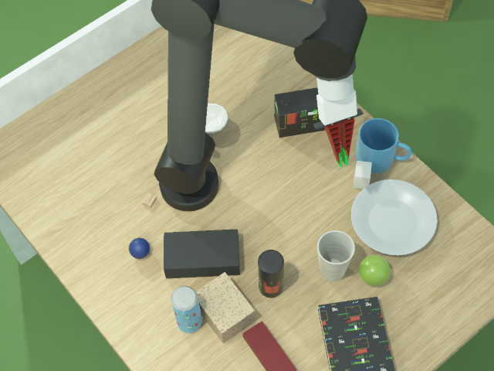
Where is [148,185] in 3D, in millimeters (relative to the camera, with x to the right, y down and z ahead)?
(-227, -1, 2012)

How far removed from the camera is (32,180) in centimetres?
202.6

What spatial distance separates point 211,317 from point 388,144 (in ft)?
1.96

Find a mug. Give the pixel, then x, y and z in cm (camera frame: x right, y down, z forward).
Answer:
(379, 139), at (30.9, -10.7, 204.2)

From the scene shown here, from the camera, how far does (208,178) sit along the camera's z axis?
6.481 feet

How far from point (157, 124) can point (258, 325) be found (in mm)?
571

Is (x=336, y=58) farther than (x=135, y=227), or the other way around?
(x=135, y=227)

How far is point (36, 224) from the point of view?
77.49 inches

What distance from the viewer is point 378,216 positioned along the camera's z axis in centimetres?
195.3

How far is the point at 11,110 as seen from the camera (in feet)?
6.83

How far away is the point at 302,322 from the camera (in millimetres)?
1836

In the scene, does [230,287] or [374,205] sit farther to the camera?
[374,205]

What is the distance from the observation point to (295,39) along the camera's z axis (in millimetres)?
1471

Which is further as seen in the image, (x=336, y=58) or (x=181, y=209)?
(x=181, y=209)

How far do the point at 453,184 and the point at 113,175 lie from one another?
3.801 ft

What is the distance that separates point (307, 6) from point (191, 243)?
2.066ft

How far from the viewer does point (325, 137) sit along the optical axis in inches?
81.30

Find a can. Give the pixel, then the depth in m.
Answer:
(187, 309), 1.717 m

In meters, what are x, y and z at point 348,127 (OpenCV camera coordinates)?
(0.191, -0.108, 1.647)
